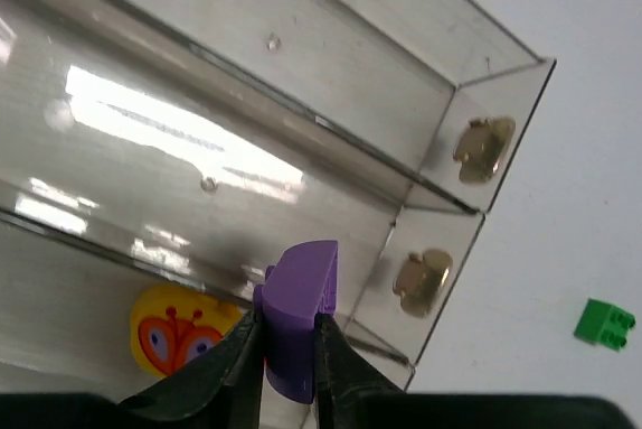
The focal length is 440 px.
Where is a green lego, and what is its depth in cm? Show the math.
Location: (603, 324)
Opposite edges: (583, 316), (626, 334)
Size in the image = √((626 − 583)² + (334 − 316)²) = 47 px
Actual size ≈ 3.5 cm
Depth = focal length × actual size / size in the image = 440 × 3.5 / 47 = 32.8 cm
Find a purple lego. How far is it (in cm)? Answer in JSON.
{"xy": [298, 290], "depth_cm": 13.9}
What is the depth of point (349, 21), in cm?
23.2
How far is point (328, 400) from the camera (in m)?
0.077
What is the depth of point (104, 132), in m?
0.202
